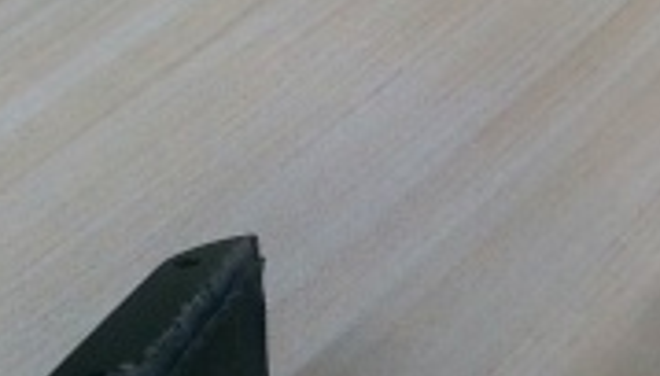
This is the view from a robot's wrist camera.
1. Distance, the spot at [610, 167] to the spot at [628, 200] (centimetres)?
~0.7 cm.
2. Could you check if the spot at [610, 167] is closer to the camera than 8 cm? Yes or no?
No.
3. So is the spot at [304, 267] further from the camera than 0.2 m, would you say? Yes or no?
No.
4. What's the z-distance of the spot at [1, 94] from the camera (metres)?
~0.142 m.
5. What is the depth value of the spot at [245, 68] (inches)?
~5.6 in.
